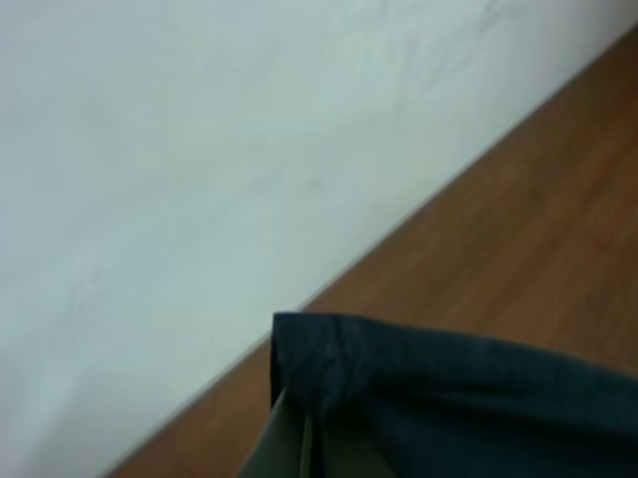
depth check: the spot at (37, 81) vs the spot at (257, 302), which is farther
spot at (257, 302)
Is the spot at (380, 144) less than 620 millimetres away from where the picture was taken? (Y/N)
Y
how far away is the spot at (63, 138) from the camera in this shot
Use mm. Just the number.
179
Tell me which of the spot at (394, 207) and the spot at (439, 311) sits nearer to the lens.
spot at (439, 311)
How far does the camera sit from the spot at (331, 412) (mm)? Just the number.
72
